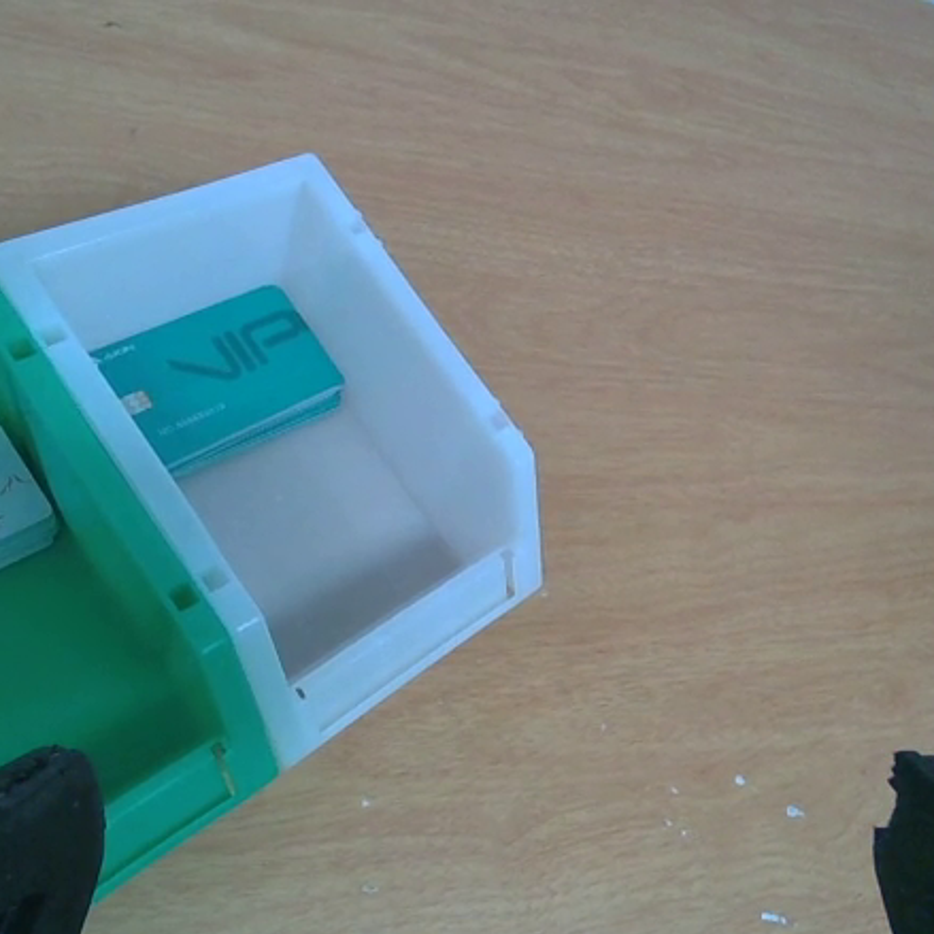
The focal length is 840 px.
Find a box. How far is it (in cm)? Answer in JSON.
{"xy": [369, 537], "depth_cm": 34.3}
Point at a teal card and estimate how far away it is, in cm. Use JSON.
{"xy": [230, 373], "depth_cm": 32.8}
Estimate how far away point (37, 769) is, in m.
0.085
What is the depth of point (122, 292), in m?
0.290
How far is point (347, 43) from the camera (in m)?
0.443
